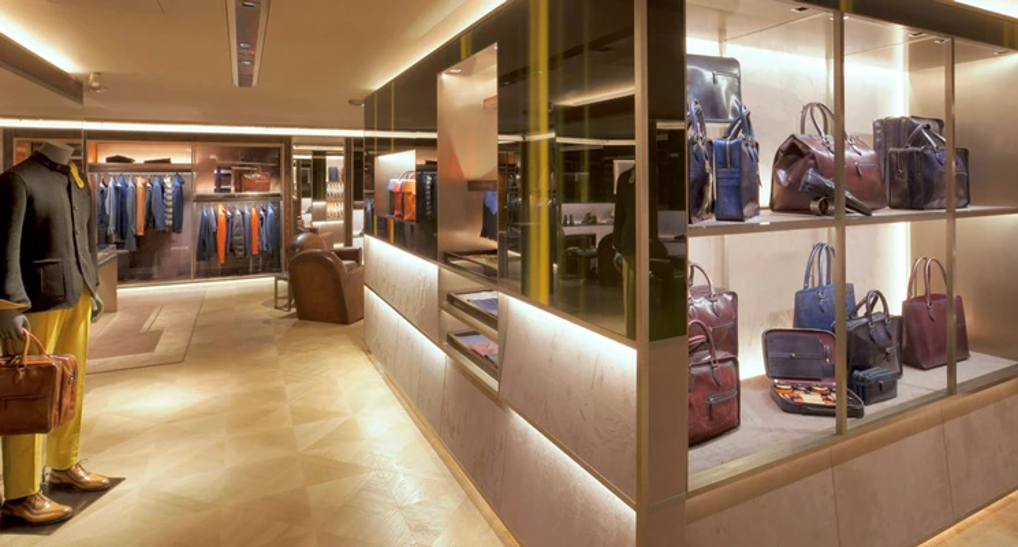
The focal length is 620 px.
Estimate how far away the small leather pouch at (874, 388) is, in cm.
254.7
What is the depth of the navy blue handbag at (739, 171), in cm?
210.5
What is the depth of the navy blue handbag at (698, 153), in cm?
197.9
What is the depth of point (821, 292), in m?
2.729
